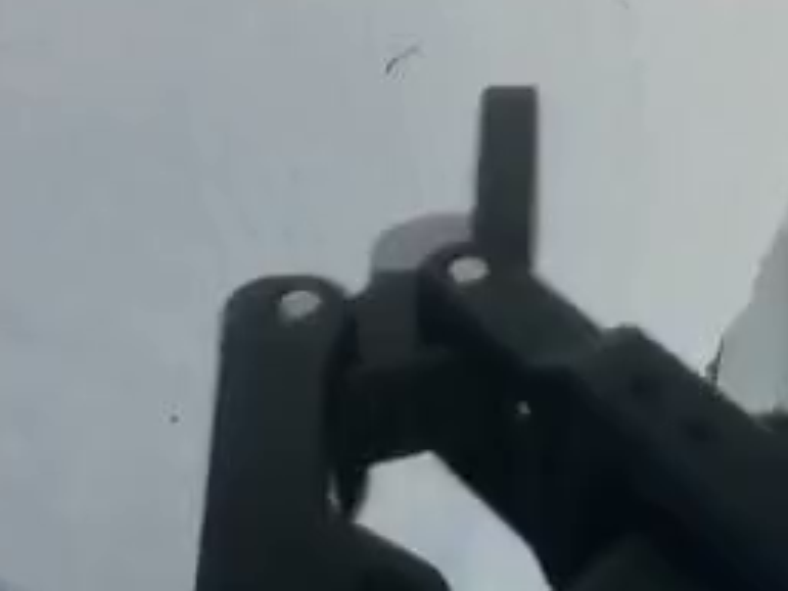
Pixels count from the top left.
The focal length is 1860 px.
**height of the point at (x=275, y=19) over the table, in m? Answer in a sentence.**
Relative to the table, the height of the point at (x=275, y=19) is 0.000m.

